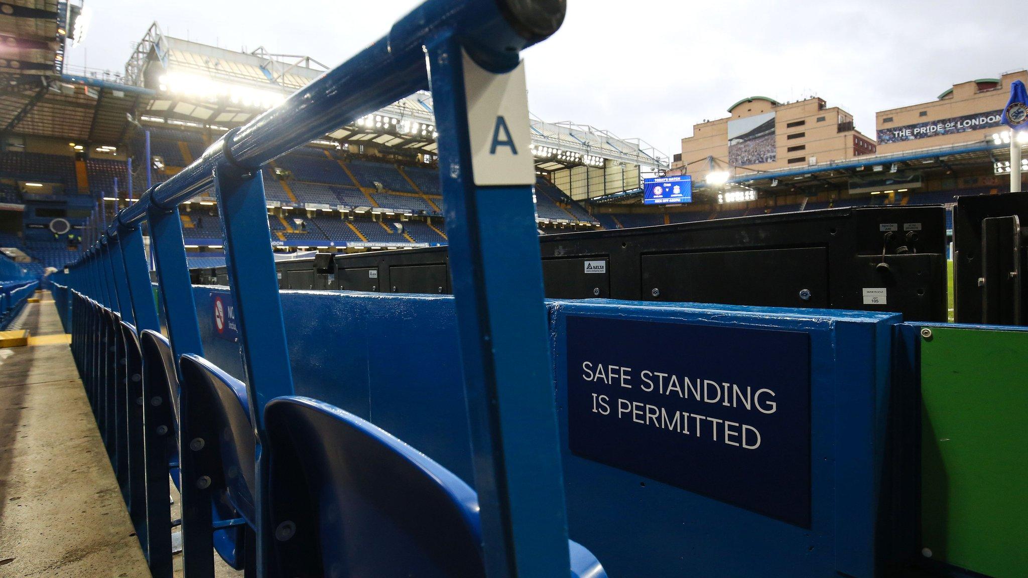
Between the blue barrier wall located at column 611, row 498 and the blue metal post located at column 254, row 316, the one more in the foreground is the blue metal post.
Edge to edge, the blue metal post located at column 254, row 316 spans 8 cm.
